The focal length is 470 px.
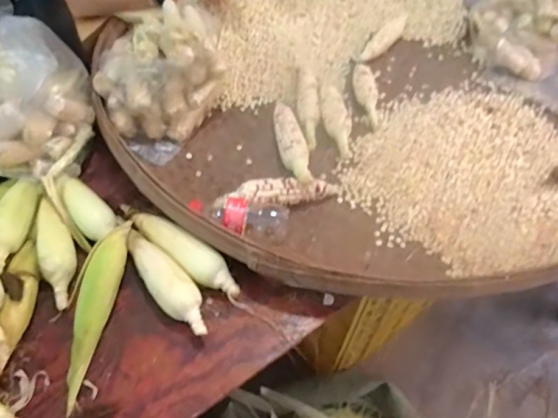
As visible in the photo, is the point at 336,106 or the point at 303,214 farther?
the point at 336,106

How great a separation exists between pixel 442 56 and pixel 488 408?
0.979 m

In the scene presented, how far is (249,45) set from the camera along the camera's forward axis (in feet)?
3.515

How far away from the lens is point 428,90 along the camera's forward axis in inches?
41.11

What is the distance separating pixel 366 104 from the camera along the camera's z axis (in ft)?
3.209

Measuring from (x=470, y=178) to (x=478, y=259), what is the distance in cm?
17.5

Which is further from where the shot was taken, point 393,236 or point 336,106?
point 336,106

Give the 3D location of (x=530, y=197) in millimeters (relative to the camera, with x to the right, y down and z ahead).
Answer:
(460, -21, 852)

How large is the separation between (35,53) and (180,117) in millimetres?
254

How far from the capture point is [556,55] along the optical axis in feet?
3.614

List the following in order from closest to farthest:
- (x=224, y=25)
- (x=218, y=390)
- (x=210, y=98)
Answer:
(x=218, y=390)
(x=210, y=98)
(x=224, y=25)

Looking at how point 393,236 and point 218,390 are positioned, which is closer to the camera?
point 218,390

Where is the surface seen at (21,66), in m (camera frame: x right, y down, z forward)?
(-0.419, -0.232, 0.758)

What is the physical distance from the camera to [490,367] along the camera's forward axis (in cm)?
139.6

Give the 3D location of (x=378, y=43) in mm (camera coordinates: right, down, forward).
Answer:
(233, -387, 1088)

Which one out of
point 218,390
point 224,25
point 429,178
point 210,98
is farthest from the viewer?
point 224,25

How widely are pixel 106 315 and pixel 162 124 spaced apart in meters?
0.380

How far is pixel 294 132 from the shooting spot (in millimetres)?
878

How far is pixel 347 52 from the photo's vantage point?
1.101 metres

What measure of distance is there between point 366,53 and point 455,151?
1.071ft

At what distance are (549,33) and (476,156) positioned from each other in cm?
43.7

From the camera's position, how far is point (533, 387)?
136.7 centimetres

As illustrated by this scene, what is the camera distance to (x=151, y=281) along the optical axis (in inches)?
27.90
